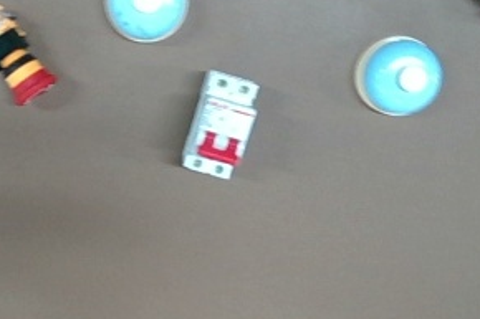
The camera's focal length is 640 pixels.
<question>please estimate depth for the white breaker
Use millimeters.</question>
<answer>466</answer>
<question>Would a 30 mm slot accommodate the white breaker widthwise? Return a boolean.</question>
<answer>False</answer>
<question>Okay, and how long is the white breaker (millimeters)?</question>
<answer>77</answer>
